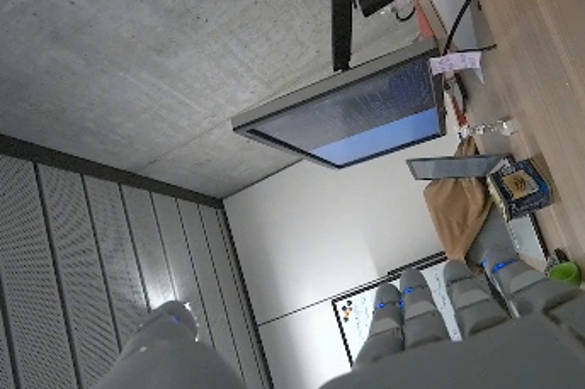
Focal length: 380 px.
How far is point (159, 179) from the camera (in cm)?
218.3
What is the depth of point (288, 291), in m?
2.542
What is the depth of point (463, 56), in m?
0.600
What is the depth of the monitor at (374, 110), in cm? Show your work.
Physical size ≈ 36.9 cm
Edge pixels: (279, 148), (441, 84)
Apparent size = √((441 − 279)² + (148 − 84)²) = 174 px
Distance from the camera = focal length × physical size ÷ apparent size = 380 × 36.9 ÷ 174 = 80.6 cm
